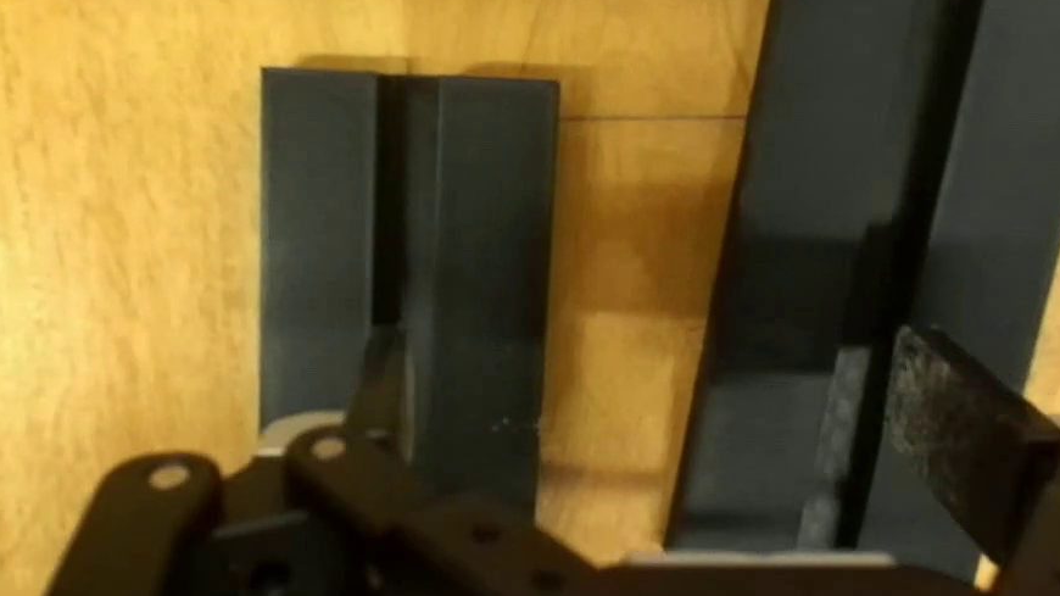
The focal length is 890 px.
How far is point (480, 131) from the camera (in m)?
0.19
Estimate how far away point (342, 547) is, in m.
0.11
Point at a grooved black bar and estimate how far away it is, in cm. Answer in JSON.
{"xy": [799, 298], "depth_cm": 19.1}
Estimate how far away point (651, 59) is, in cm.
19.7
